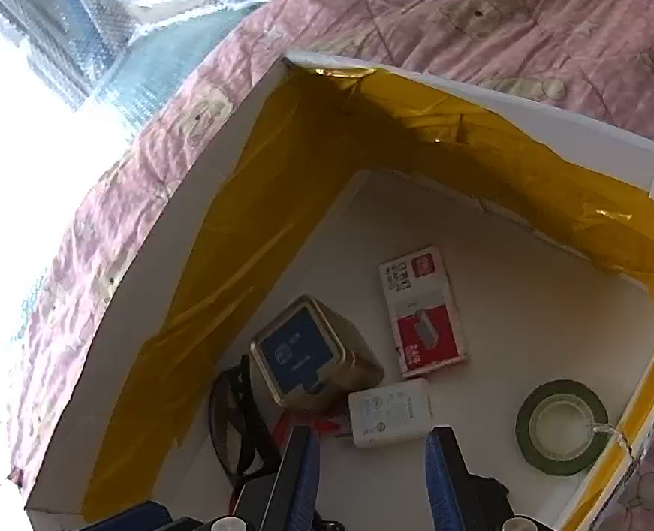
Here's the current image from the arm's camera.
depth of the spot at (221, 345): 0.29 m.
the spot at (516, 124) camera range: 0.16 m.
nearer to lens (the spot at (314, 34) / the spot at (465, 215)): The spot at (465, 215).
